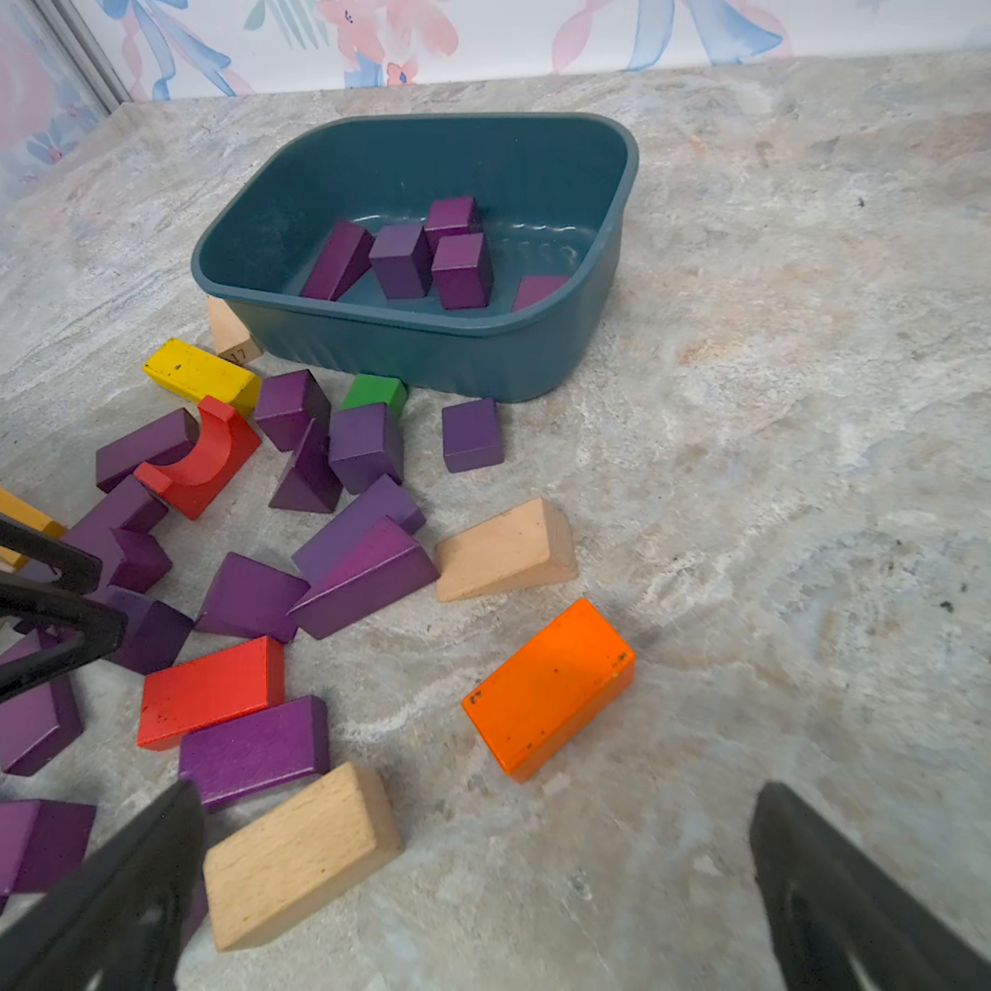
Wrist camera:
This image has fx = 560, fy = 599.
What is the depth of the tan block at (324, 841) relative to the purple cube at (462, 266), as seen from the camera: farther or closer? Closer.
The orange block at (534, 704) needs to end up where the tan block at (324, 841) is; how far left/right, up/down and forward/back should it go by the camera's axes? 3.1 inches left, 1.8 inches down and 0.4 inches back.
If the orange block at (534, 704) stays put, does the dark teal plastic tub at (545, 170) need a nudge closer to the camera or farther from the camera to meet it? Closer.
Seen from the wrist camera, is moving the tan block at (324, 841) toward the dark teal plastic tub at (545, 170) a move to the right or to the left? Right.
